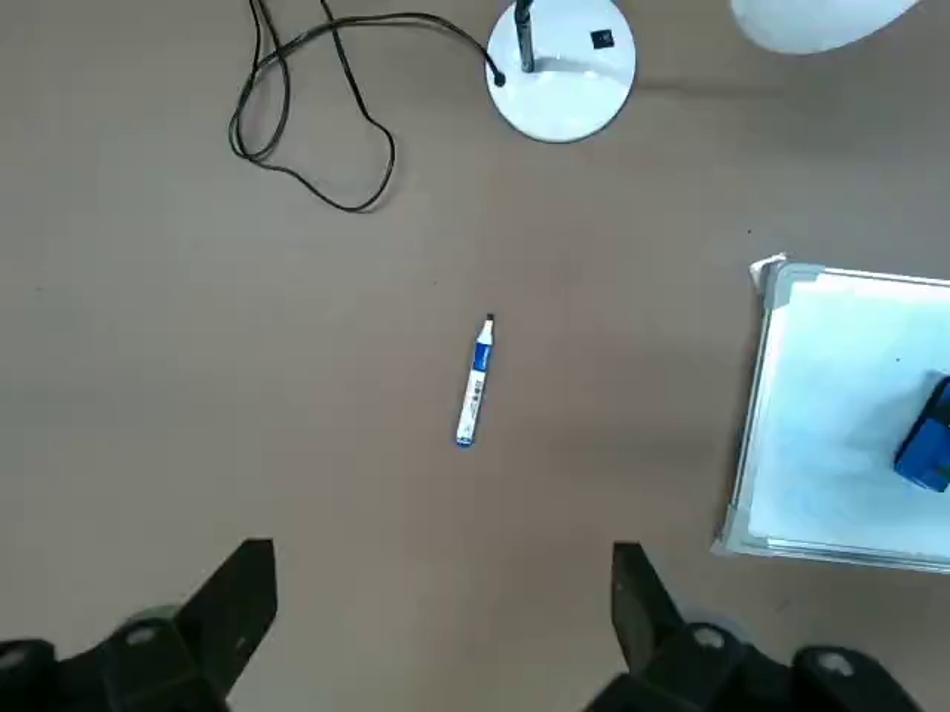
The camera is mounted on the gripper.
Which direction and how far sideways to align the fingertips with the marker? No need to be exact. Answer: 7 millimeters to the right
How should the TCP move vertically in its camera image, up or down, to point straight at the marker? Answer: Up
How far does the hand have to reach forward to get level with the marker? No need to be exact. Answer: 421 millimeters
